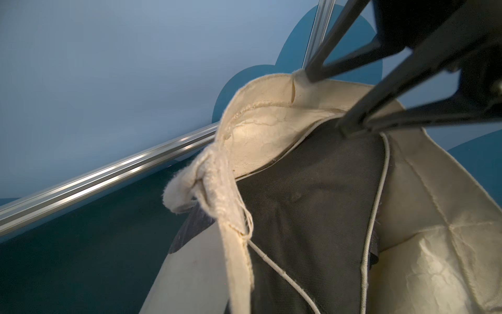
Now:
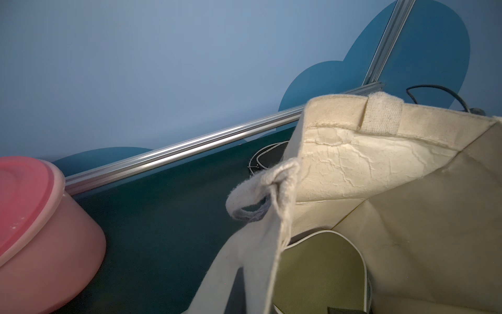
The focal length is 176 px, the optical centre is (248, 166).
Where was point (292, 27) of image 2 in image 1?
[211, 24]
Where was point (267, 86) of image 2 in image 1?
[191, 96]
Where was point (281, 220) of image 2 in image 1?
moved
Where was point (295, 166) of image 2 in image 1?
moved
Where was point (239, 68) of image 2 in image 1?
[145, 75]
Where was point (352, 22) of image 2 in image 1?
[278, 23]
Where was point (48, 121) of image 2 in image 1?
out of view
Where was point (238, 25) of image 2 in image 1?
[128, 14]
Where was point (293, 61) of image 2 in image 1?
[219, 65]
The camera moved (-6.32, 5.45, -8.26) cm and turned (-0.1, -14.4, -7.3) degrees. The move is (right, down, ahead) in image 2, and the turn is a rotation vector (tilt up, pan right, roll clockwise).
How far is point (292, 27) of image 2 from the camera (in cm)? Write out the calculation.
In image 1: (211, 24)
Lens distortion: small, but non-square pixels can throw off triangulation
Depth ≈ 45.2 cm
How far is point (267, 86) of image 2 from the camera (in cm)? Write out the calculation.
In image 1: (191, 96)
Lens distortion: small, but non-square pixels can throw off triangulation
Depth ≈ 52.4 cm
